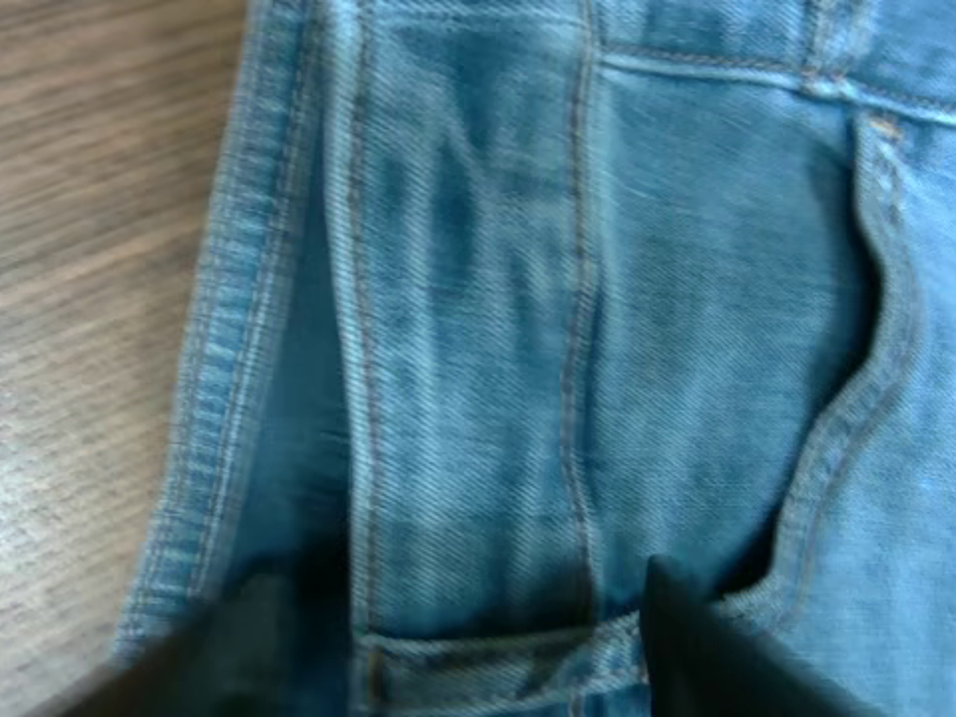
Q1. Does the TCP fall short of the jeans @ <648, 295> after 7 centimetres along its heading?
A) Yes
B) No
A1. B)

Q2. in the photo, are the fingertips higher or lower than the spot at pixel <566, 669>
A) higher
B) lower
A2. A)

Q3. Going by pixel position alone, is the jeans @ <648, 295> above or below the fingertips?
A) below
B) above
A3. B)

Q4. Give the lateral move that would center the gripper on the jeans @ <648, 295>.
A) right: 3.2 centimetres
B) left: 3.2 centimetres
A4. A)

